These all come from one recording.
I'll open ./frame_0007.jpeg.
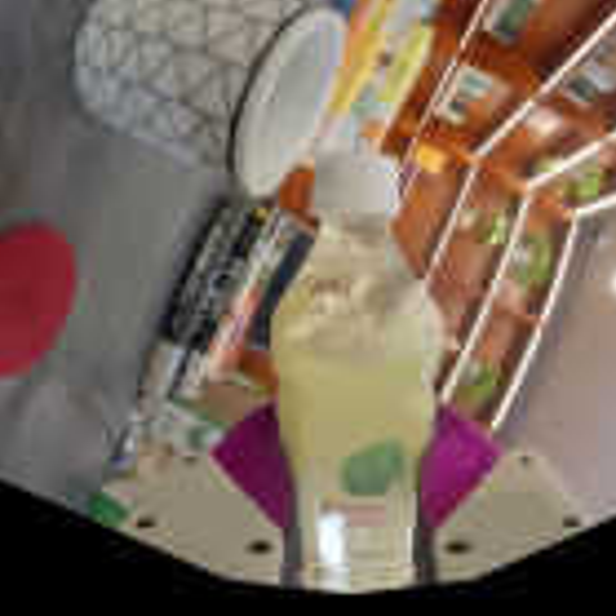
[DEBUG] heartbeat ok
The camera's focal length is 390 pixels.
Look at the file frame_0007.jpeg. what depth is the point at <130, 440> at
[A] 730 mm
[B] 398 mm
B
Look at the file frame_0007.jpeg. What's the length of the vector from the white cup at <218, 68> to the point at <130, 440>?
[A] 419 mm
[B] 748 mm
A
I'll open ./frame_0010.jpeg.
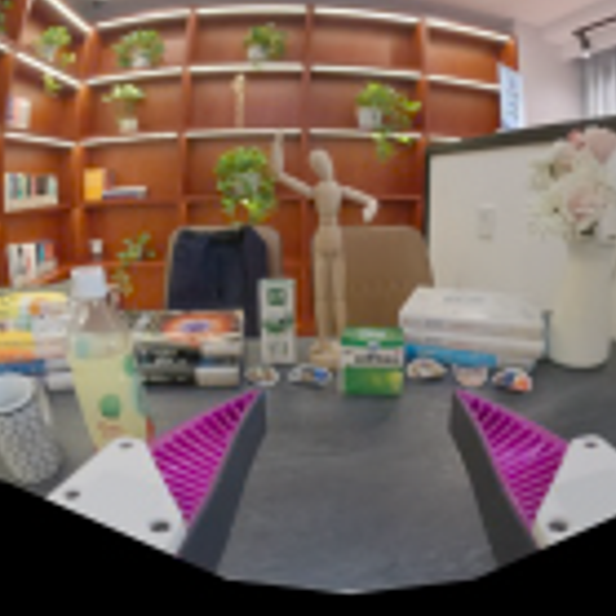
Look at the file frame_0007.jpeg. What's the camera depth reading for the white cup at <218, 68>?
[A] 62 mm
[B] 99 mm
B
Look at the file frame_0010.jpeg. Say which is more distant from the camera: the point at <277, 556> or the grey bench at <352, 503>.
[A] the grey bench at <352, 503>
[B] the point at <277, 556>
A
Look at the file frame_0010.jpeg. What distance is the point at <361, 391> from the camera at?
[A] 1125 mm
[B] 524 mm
B
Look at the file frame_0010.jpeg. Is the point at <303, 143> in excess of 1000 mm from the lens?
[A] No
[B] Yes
B
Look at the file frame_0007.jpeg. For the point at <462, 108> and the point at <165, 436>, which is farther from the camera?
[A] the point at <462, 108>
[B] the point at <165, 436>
A
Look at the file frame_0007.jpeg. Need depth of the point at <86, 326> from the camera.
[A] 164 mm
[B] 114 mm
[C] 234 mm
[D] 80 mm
C
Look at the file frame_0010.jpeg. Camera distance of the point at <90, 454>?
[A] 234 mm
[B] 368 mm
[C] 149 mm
B
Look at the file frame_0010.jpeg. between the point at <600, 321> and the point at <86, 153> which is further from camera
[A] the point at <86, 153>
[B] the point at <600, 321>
A
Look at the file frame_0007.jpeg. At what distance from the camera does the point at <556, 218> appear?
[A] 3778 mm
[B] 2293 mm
B
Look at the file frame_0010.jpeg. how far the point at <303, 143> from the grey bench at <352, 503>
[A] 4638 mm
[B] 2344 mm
B
